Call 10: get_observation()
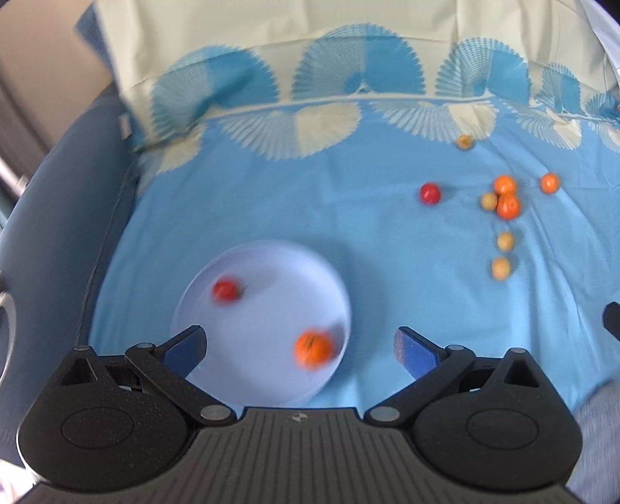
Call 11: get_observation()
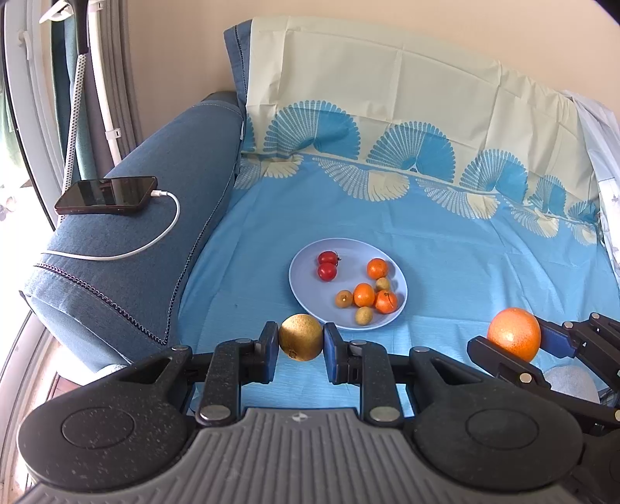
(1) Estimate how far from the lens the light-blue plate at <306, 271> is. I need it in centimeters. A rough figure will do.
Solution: 48
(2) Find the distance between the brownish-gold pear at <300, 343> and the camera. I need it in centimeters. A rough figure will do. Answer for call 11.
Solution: 13
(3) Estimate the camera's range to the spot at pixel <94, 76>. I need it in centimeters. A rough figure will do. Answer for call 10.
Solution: 53
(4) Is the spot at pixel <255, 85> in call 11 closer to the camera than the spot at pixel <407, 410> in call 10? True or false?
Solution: false
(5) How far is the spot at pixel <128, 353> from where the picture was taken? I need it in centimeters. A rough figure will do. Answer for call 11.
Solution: 27
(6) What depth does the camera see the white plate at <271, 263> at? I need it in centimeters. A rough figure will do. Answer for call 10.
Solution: 34
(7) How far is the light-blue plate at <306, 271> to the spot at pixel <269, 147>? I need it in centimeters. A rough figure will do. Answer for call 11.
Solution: 40
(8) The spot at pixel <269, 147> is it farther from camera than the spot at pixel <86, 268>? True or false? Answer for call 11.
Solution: true
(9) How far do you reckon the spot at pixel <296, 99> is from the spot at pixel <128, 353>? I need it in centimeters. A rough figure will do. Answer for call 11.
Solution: 67
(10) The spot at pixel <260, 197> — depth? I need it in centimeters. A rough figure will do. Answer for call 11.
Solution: 62
